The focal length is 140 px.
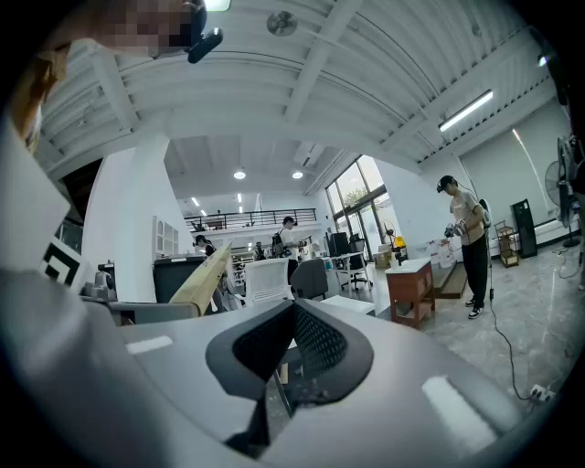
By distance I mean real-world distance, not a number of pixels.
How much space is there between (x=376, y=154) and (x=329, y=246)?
1852mm

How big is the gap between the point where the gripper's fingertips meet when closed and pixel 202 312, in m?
0.14

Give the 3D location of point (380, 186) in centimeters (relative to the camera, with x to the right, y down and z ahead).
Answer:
(293.3, -159.6, 417.1)

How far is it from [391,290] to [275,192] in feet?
22.04

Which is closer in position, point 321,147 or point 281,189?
point 321,147

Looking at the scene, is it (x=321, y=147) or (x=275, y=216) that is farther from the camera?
(x=275, y=216)

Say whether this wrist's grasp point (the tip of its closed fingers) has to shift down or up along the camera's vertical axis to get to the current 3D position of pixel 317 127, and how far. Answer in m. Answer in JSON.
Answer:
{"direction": "up", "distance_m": 1.371}

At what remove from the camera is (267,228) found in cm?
675.6

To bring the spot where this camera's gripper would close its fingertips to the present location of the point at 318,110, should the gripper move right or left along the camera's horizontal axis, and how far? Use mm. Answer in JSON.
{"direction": "right", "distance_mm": 287}

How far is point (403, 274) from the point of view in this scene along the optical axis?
4.142ft

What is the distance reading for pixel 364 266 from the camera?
7.644ft

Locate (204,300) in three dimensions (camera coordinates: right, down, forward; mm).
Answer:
(-125, 94, 158)

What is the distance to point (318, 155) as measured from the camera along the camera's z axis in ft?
18.31

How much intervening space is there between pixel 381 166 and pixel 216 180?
6941 millimetres

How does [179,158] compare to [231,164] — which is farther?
[231,164]

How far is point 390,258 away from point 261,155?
643.5 cm

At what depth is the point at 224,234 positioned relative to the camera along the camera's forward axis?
6.01 meters

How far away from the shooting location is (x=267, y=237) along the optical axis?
22.508ft

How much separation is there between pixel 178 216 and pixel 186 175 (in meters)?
4.03

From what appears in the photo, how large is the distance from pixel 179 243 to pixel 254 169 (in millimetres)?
5075

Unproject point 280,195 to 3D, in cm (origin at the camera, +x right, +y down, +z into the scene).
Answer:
(-82.8, -201.9, 729.3)

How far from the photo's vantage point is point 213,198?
6.21m

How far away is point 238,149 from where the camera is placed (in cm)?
513.0

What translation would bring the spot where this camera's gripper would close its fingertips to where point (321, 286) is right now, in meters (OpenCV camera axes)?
(0.287, 0.536, 1.314)

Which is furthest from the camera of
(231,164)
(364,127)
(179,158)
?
(231,164)

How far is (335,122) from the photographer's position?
155.3cm

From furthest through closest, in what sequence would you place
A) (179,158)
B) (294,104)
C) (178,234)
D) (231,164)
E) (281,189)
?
(281,189) → (231,164) → (179,158) → (178,234) → (294,104)
